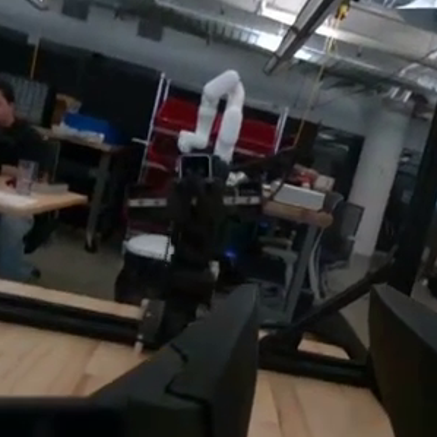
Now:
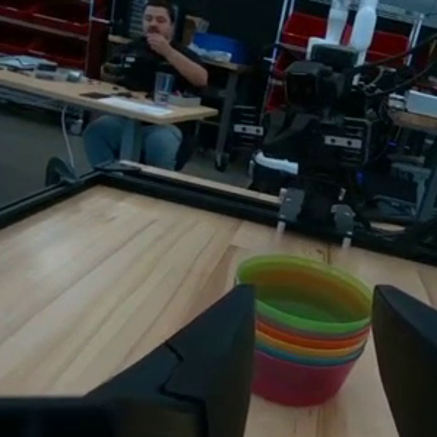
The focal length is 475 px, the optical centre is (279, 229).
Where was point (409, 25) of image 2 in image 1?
[276, 116]
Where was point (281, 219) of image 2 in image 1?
[139, 340]
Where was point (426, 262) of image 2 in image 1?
[277, 370]
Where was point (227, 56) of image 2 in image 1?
[99, 137]
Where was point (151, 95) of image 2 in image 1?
[13, 181]
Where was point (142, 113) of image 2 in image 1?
[0, 203]
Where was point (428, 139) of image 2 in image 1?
[293, 227]
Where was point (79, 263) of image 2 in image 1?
out of view
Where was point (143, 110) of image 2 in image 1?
[2, 200]
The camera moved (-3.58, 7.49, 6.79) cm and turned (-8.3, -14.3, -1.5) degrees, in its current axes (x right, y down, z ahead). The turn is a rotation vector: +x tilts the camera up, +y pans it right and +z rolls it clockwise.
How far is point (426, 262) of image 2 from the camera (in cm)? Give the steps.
Match in image 1: (277, 370)
Lens distortion: small
Without the rotation = (277, 370) rotated by (8.3, 14.3, 1.5) degrees = (393, 302)
Shift in y = 302 - 262 = 40 px
Pixels from centre = 302 - 229 = 73 px
Depth = (focal length · move down - pixels from centre · move ahead) / shift = (475 · 7.49 - 73 · 6.79) / 40 = (3557.75 - 495.67) / 40 = 3062.08 / 40 = 76.6 cm
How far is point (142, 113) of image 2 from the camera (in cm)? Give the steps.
Match in image 1: (0, 203)
Lens distortion: small
Without the rotation = (0, 203) rotated by (8.3, 14.3, 1.5) degrees = (140, 134)
Shift in y = 134 - 113 = 21 px
Pixels from centre = 134 - 229 = -95 px
Depth = (focal length · move down - pixels from centre · move ahead) / shift = (475 · 7.49 - (-95) · 6.79) / 21 = (3557.75 - (-645.05)) / 21 = 4202.8 / 21 = 200.1 cm
